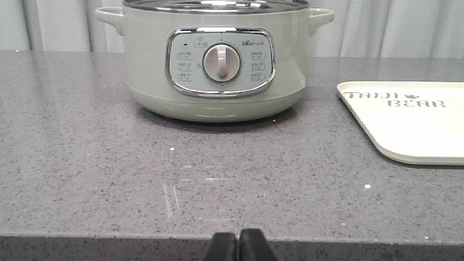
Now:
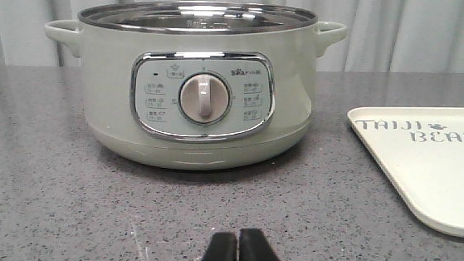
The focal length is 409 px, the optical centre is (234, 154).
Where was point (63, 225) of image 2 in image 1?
[118, 155]
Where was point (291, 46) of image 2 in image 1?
[288, 24]
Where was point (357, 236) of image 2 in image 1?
[334, 163]
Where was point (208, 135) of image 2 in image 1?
[224, 92]
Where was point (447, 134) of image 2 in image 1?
[418, 101]
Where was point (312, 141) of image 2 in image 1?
[306, 106]
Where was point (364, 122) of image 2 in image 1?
[351, 93]
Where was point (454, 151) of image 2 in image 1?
[421, 113]
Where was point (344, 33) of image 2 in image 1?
[333, 18]
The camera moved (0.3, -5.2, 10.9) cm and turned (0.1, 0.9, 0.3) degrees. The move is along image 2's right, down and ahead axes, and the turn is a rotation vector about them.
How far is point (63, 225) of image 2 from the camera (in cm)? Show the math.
In image 1: (118, 155)
Lens distortion: small
Corrected for the turn = (118, 155) rotated by (-0.1, -0.9, -0.3) degrees = (111, 156)
Parallax in y = 156 - 225 = -69 px
Pixels from centre = 156 - 154 = 2 px
Depth = (focal length · move down - pixels from centre · move ahead) / parallax = (409 · (-5.2) - 2 · 10.9) / (-69) = (-2126.8 - 21.8) / (-69) = -2148.6 / (-69) = 31.1 cm
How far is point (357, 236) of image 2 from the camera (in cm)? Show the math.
In image 1: (334, 163)
Lens distortion: small
Corrected for the turn = (334, 163) rotated by (-0.1, -0.9, -0.3) degrees = (327, 163)
Parallax in y = 163 - 236 = -73 px
Pixels from centre = 163 - 154 = 9 px
Depth = (focal length · move down - pixels from centre · move ahead) / parallax = (409 · (-5.2) - 9 · 10.9) / (-73) = (-2126.8 - 98.1) / (-73) = -2224.9 / (-73) = 30.5 cm
